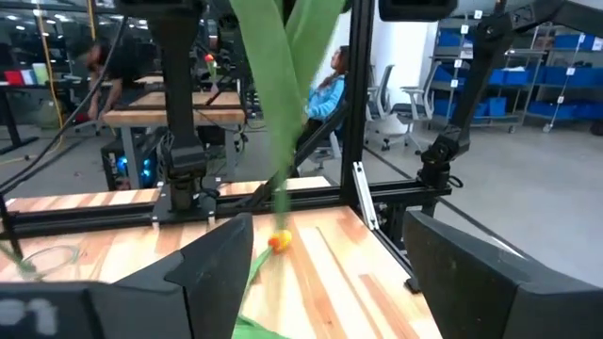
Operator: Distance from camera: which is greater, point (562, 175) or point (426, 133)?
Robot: point (426, 133)
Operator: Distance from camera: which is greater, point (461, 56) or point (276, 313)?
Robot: point (461, 56)
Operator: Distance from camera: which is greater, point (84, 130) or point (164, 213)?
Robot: point (84, 130)
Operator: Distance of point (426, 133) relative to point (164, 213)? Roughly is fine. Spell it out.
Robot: four hundred seventy-five centimetres
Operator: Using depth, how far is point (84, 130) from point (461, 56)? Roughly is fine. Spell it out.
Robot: five hundred forty-eight centimetres
